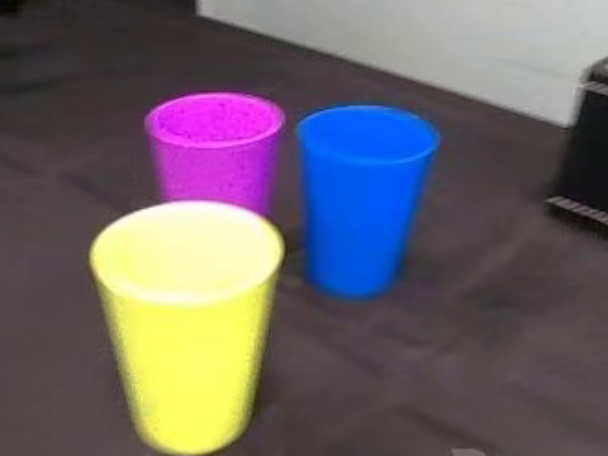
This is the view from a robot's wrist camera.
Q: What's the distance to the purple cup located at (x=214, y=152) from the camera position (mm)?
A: 331 mm
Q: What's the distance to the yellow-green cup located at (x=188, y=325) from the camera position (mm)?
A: 233 mm
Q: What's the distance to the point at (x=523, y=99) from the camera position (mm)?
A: 882 mm
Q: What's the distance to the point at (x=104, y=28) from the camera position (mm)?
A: 760 mm
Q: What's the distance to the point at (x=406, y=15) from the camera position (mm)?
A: 950 mm
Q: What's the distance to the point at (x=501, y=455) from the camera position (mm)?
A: 291 mm
